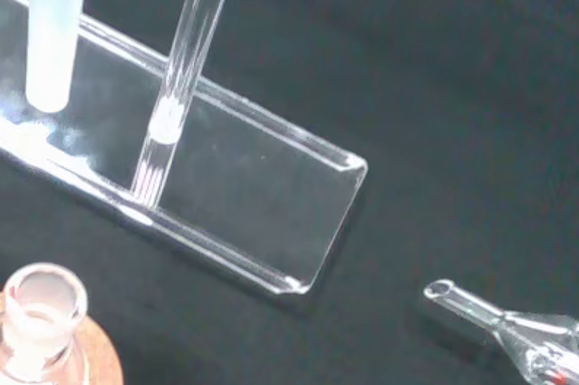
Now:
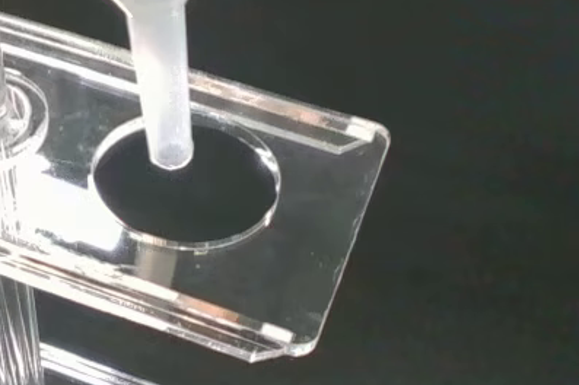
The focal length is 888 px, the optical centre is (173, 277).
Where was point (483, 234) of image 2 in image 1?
[526, 53]
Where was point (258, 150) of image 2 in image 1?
out of view
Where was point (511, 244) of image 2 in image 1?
[546, 65]
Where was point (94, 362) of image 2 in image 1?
[210, 84]
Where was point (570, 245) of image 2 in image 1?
out of view
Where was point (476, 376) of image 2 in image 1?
[509, 151]
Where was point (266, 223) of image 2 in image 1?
out of view
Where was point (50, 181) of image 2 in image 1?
out of view
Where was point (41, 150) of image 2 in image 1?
out of view
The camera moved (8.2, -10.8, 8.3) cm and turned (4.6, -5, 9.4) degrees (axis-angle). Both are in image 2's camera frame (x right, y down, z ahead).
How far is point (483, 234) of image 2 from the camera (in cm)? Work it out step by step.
Match in image 1: (526, 53)
Lens distortion: small
With the camera's turn undone = (526, 53) rotated by (-4.6, 5, -9.4) degrees = (574, 59)
Shift in y = 59 - 234 = -175 px
Pixels from centre = 59 - 277 = -218 px
Depth = (focal length × move down - pixels from centre × move ahead) / shift = (888 × (-10.8) - (-218) × 8.3) / (-175) = (-9590.4 - (-1809.4)) / (-175) = -7781 / (-175) = 44.5 cm
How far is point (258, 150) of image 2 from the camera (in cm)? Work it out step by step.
Match in image 1: out of view, so can't triangulate
Depth by eye ≈ 22.2 cm
